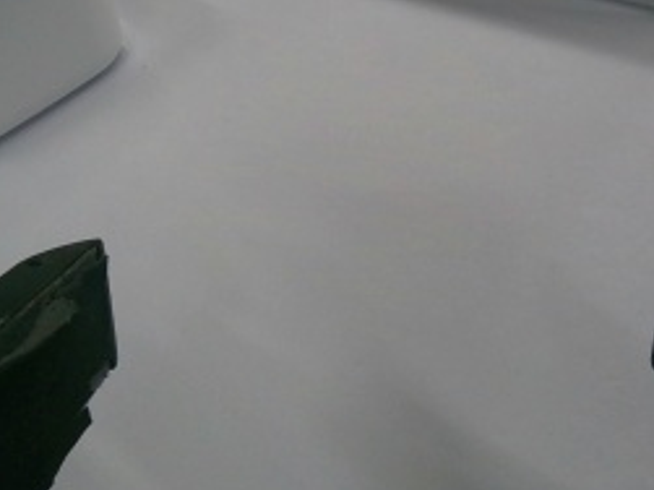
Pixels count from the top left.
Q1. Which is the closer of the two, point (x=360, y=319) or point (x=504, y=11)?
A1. point (x=360, y=319)

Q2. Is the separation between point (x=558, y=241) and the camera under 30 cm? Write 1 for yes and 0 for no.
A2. 1

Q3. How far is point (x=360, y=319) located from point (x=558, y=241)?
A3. 6.7 cm

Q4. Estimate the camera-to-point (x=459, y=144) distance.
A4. 20.4 cm

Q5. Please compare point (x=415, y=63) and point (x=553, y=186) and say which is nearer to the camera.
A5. point (x=553, y=186)

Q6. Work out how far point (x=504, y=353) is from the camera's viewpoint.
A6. 15.5 cm

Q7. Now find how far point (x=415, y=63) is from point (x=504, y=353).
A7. 13.3 cm

